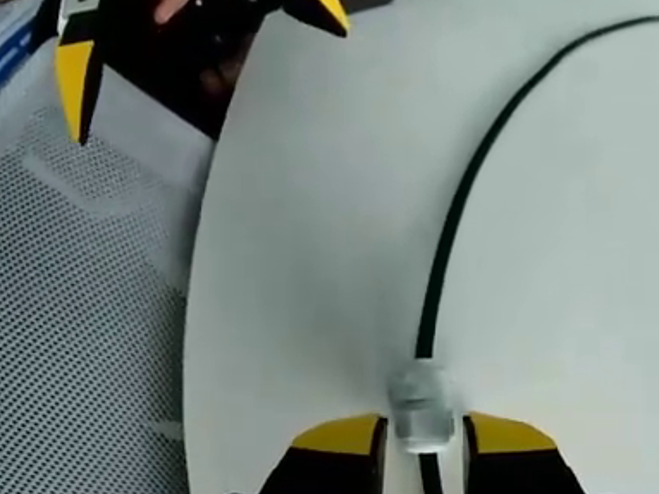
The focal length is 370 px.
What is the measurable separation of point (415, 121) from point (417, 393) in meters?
0.16

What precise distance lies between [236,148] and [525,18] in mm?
268

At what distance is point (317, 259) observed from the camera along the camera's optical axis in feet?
0.58

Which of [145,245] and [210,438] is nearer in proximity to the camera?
[210,438]

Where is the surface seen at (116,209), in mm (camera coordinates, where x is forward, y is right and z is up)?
(216, -147, 24)

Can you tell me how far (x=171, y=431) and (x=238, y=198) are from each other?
14.5 cm

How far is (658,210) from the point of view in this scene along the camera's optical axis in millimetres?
122

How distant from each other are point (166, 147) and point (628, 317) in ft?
1.00

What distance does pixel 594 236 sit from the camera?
5.14 inches

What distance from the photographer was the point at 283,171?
0.722 ft

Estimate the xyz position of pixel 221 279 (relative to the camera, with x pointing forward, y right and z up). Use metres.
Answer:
(0.193, -0.060, -0.018)

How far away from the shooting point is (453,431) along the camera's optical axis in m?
0.10

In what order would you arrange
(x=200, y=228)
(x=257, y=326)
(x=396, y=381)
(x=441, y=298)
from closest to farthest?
(x=396, y=381), (x=441, y=298), (x=257, y=326), (x=200, y=228)

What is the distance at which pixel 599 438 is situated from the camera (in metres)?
0.09

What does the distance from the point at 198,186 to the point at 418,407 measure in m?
0.22

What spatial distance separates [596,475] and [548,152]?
0.16 m

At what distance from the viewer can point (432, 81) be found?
22.2 centimetres

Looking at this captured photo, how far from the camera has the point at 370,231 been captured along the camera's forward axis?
174 mm

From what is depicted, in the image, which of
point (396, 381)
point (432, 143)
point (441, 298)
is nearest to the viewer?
point (396, 381)

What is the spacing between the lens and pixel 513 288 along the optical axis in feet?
0.44

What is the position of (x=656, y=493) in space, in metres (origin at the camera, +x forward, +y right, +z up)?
(0.068, 0.112, -0.096)

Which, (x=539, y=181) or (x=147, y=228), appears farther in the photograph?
(x=147, y=228)

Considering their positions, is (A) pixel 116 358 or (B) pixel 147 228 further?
(B) pixel 147 228
